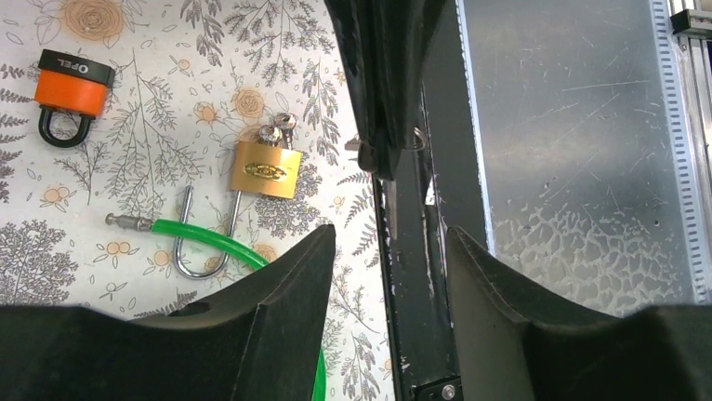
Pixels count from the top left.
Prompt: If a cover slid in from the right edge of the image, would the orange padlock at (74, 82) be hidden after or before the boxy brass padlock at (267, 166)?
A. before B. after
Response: B.

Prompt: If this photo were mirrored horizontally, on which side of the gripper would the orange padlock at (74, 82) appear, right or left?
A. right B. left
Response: A.

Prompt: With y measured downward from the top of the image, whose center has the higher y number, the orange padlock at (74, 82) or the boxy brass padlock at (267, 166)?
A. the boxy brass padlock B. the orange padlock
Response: A.

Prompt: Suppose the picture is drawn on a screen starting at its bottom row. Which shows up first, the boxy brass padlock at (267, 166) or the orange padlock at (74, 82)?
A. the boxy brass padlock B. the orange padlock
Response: A.

